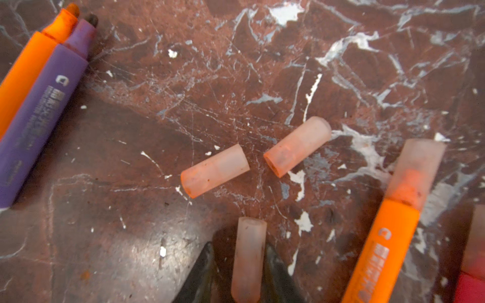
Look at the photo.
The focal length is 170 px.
<question>To avoid crossing, the arm entering from the image's right edge should take which object, the pen cap near (421, 154) or the purple pen near (46, 96)?</question>
<answer>the pen cap</answer>
<question>Which direction, left or right, should a viewer glance to move from the purple pen near (46, 96) over to the pen cap near (421, 154) in this picture?</question>
<answer>right</answer>
